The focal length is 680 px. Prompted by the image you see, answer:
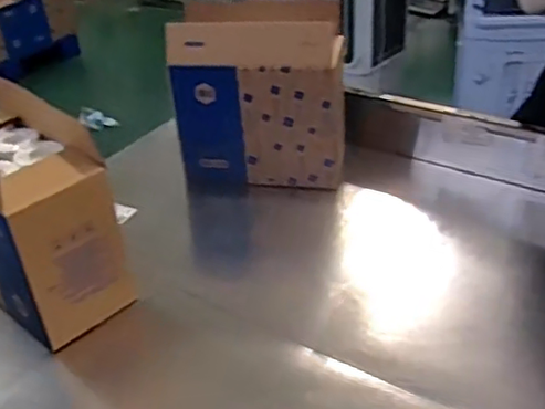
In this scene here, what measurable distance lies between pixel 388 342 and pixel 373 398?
31.9cm

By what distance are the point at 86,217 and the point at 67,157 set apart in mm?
120

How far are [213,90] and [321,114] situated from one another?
275 millimetres

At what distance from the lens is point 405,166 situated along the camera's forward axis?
6.455 ft

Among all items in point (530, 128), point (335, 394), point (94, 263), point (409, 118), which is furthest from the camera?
point (409, 118)

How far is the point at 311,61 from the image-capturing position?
161.3cm

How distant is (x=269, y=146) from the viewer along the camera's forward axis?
1.749 meters

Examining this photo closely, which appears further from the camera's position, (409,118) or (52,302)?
(409,118)

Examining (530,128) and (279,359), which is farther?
(530,128)

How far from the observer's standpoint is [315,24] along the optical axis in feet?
5.146

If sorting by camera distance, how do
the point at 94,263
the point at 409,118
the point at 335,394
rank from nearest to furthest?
the point at 335,394
the point at 94,263
the point at 409,118

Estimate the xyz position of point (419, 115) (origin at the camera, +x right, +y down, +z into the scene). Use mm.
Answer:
(396, -240, 1852)

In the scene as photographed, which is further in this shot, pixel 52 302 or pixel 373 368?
pixel 373 368

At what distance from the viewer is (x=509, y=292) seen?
1821mm

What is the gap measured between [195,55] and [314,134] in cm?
35.2

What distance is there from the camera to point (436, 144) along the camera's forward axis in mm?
1810

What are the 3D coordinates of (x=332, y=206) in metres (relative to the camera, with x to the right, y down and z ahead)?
(0.159, 0.004, 1.819)

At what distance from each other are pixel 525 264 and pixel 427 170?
14.02 inches

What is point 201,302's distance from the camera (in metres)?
1.396

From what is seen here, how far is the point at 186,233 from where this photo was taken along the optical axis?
80.57 inches

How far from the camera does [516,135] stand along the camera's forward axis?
1.709 metres

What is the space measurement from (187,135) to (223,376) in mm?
757

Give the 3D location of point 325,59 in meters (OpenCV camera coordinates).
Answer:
(0.124, -0.342, 1.607)
